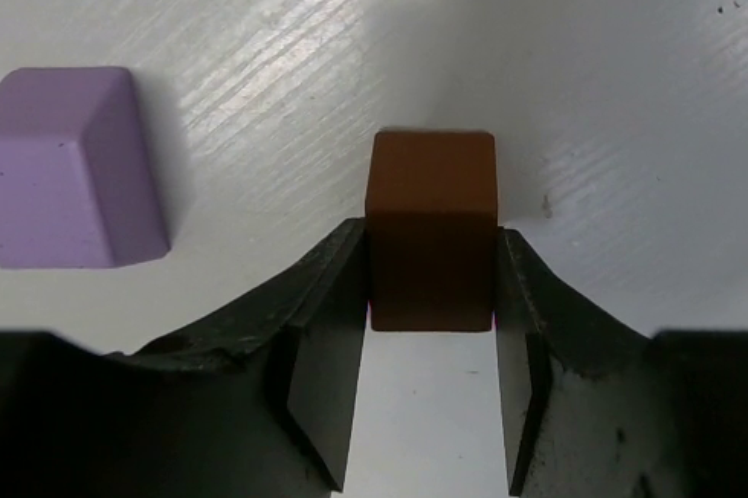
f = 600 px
Does the brown cube at column 434, row 187 fit in 2 in of space side to side? Answer yes or no. Answer: yes
Estimate the physical length of the brown cube at column 434, row 187 from the picture. Answer: ~1.9 in
How far apart, point to point, are the purple cube at column 67, row 165 and the brown cube at column 434, row 187? Answer: ~3.2 in
